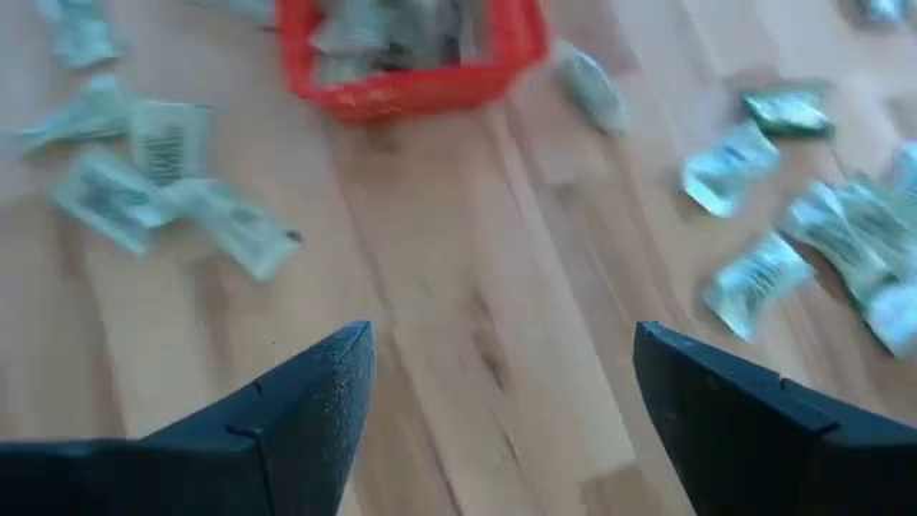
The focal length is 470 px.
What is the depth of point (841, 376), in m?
0.243
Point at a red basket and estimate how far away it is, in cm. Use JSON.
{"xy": [453, 86], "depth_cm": 21.7}
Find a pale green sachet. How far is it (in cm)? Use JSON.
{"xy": [765, 274], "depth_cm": 24.5}
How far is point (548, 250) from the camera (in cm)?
24.4
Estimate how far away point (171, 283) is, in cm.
22.5
